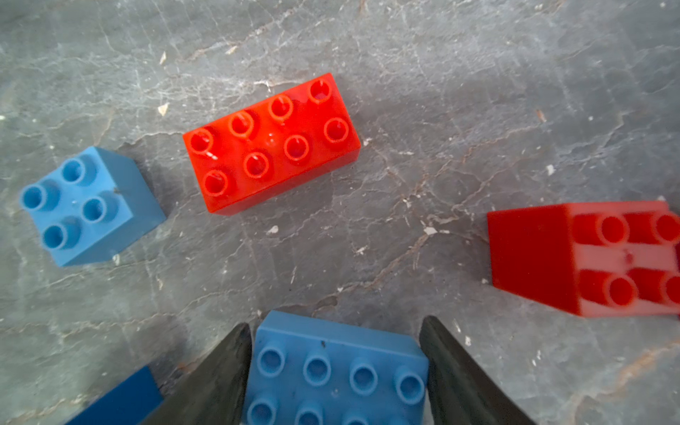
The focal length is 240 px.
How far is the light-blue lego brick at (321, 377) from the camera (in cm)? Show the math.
Physical size ~ 5.9 cm
Edge pixels: (250, 366), (424, 395)
Size in pixels = sqrt((424 - 250)**2 + (395 - 366)**2) = 176 px
Distance from the camera = focal length * physical size / size in pixels = 240 * 5.9 / 176 = 8.0 cm
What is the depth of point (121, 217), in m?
0.09
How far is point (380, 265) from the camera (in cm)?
10.8
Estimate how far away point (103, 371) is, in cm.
10.2
